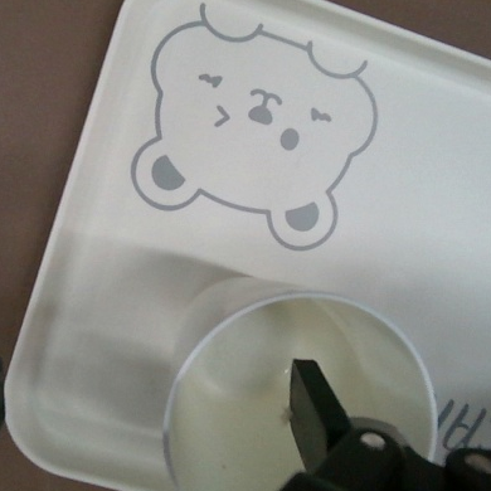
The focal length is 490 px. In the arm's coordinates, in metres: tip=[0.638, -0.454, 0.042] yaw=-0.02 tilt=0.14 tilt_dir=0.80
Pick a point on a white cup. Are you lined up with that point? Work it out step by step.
White cup: pixel (231, 447)
Where the gripper would land: (143, 347)
Error right in the picture ≈ 0.032 m
Error up in the picture ≈ -0.032 m
Picture right, in the arm's axes = (cos(yaw), sin(yaw)) = (cos(-0.02), sin(-0.02)) = (1.000, -0.020)
Picture up, in the arm's axes = (-sin(yaw), cos(yaw)) = (0.020, 1.000)
Move = error right × picture right + error up × picture up = 0.032 × (1.000, -0.020) + (-0.032) × (0.020, 1.000) = (0.031, -0.033) m
Goal = tip + move = (0.638, -0.454) + (0.031, -0.033) = (0.669, -0.487) m
Distance to move = √(0.031² + (-0.033)²) = 0.045 m
Lined up (within 0.02 m)? 0.045 ≥ 0.02, so no
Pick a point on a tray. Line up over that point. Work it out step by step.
Tray: pixel (276, 134)
Where the gripper would land: (143, 347)
Error right in the picture ≈ 0.059 m
Error up in the picture ≈ 0.091 m
Picture right, in the arm's axes = (cos(yaw), sin(yaw)) = (cos(-0.02), sin(-0.02)) = (1.000, -0.020)
Picture up, in the arm's axes = (-sin(yaw), cos(yaw)) = (0.020, 1.000)
Move = error right × picture right + error up × picture up = 0.059 × (1.000, -0.020) + 0.091 × (0.020, 1.000) = (0.061, 0.090) m
Goal = tip + move = (0.638, -0.454) + (0.061, 0.090) = (0.699, -0.364) m
Distance to move = √(0.061² + 0.090²) = 0.109 m
Already lined up (within 0.02 m)? 0.109 ≥ 0.02, so no
